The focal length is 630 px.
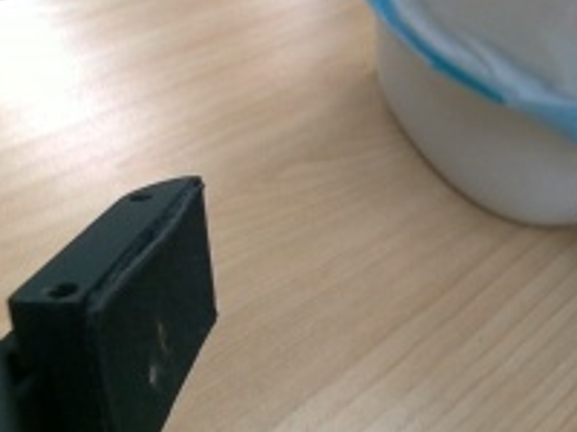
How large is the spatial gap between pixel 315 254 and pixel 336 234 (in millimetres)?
15

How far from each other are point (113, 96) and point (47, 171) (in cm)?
6.5

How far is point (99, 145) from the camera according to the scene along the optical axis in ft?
1.086

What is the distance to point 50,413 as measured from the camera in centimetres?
7.6

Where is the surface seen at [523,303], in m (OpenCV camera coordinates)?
(0.096, 0.036, 0.244)

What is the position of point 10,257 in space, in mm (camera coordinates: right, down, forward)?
(-112, 17, 280)

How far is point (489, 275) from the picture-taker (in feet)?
0.839

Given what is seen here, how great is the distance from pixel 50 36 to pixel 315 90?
171 mm

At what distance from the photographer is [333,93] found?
35.7cm

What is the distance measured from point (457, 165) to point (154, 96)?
0.174m

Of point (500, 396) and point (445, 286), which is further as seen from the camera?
point (445, 286)

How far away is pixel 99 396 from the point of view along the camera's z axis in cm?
7.6

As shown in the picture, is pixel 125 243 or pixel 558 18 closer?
pixel 125 243

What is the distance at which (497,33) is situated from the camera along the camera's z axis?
21.0cm

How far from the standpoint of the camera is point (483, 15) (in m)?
0.210

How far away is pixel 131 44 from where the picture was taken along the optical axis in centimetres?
40.2

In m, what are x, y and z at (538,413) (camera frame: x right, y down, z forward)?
(0.088, 0.070, 0.209)

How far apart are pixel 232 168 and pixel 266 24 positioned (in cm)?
14.5

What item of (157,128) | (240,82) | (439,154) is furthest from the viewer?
(240,82)

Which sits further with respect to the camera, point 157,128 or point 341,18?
point 341,18

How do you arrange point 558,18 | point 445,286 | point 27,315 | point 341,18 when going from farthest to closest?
point 341,18, point 445,286, point 558,18, point 27,315

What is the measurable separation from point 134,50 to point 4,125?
3.52 inches

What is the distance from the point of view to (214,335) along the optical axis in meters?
0.244
